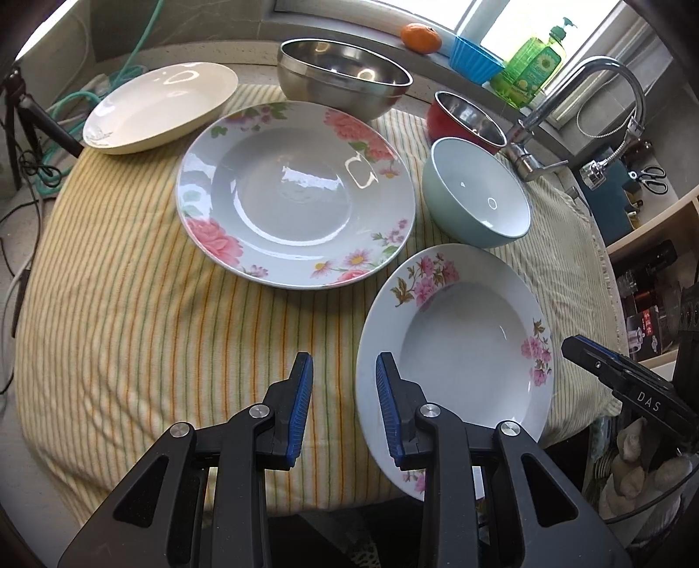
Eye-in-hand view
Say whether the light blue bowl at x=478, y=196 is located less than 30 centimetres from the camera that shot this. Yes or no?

Yes

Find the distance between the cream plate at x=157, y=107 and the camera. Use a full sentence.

The range from the camera to the cream plate at x=157, y=107 is 19.6 centimetres.

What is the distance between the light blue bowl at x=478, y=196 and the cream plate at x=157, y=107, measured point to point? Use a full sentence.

As the crow flies, the light blue bowl at x=478, y=196 to the cream plate at x=157, y=107 is 36.2 centimetres.

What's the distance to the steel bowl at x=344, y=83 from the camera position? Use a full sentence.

The steel bowl at x=344, y=83 lies at roughly 17.8 centimetres from the camera.

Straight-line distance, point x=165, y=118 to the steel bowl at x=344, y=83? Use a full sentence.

Between point x=165, y=118 and the steel bowl at x=344, y=83, the distance is 19.2 centimetres.

